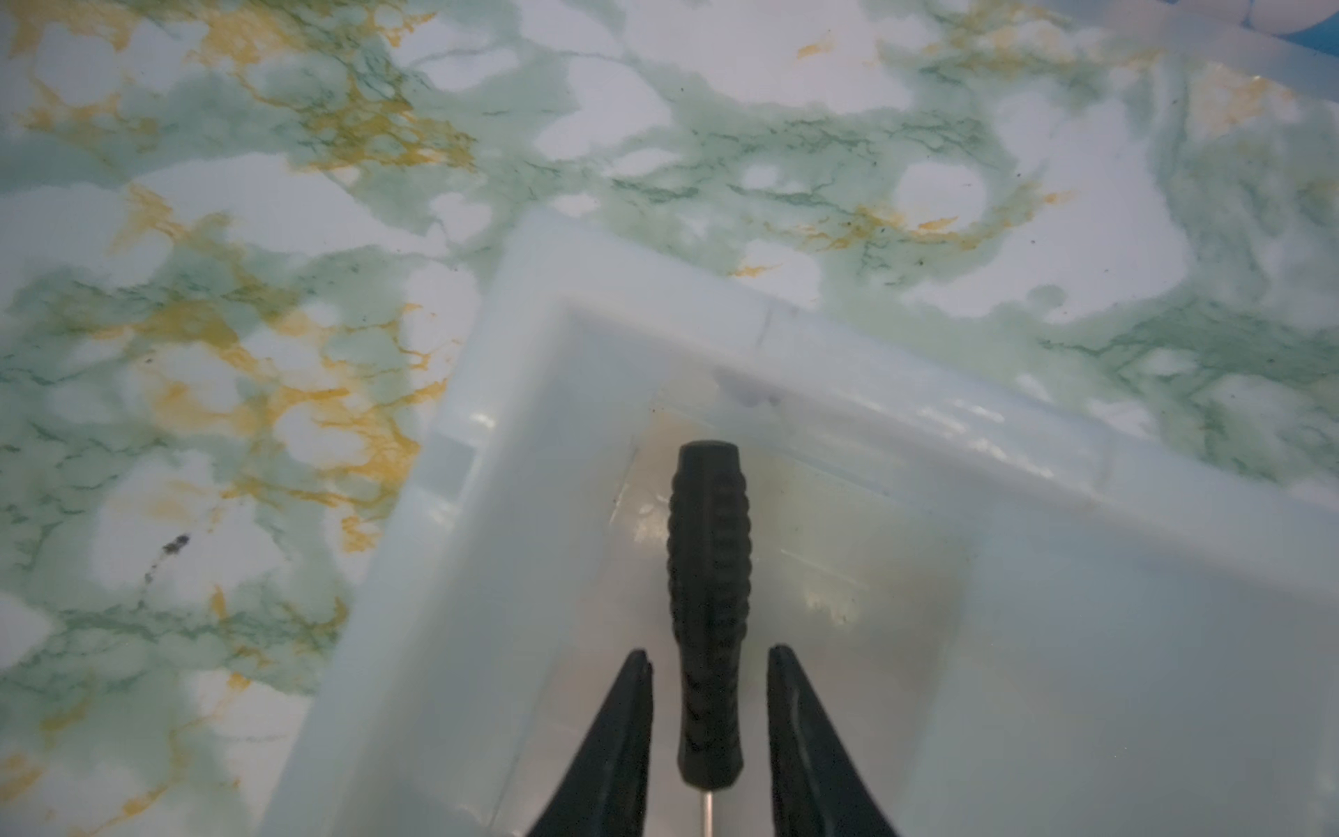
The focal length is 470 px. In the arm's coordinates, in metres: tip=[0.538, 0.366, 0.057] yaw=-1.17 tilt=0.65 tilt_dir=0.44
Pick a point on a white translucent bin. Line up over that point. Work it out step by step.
White translucent bin: pixel (1053, 608)
Spot straight below the gripper: (690, 673)
Offset right in the image: about 0.100 m
Offset up in the image: about 0.004 m
Image right, in the arm's axes = (cos(yaw), sin(yaw)) = (cos(-1.17), sin(-1.17)) = (0.390, -0.921)
Image up, in the arm's axes = (-sin(yaw), cos(yaw)) = (0.921, 0.390)
Move = offset right * image right + offset up * image up = 0.100 * (0.390, -0.921) + 0.004 * (0.921, 0.390) = (0.043, -0.091) m
New position = tip + move = (0.538, 0.366) + (0.043, -0.091) = (0.581, 0.275) m
Distance to move = sqrt(0.043^2 + (-0.091)^2) = 0.101 m
Lined up before the move (within 0.02 m)? 0.101 >= 0.02, so no
